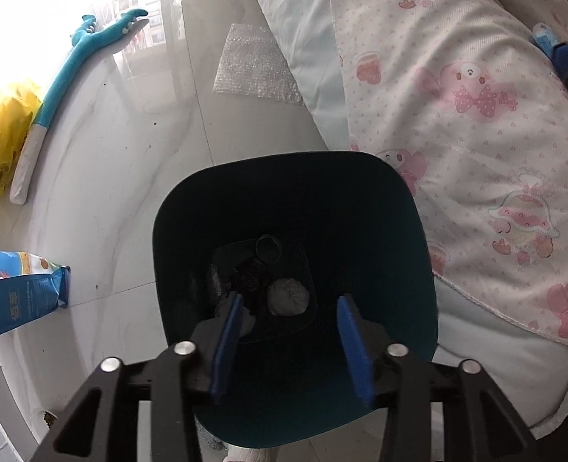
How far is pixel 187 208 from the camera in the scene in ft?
0.602

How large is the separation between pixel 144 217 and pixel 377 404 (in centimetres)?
47.1

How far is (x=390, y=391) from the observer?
0.062 m

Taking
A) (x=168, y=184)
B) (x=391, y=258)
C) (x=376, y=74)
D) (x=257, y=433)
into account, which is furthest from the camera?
(x=168, y=184)

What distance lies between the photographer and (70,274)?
373 mm

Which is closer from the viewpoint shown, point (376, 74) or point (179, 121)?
point (376, 74)

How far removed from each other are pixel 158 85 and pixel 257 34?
0.306 meters

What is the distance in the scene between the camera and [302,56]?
0.964ft

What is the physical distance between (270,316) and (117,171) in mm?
402

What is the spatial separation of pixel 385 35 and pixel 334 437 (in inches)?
26.23

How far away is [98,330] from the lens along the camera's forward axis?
36.9cm

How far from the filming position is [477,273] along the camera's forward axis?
0.159 metres

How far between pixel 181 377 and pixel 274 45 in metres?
0.731

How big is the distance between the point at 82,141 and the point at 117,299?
34.9 cm

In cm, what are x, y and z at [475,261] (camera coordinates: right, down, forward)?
(14.7, 2.3, 16.0)

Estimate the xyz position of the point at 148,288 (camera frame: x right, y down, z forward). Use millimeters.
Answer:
(-241, 101, 410)

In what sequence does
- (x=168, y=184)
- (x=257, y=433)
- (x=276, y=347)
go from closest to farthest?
(x=257, y=433) < (x=276, y=347) < (x=168, y=184)

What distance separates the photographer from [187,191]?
17.7cm

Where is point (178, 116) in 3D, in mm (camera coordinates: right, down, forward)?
(-222, -239, 479)

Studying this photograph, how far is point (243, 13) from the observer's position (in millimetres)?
576

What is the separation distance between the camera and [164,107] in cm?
47.6

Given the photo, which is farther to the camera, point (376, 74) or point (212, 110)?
point (212, 110)
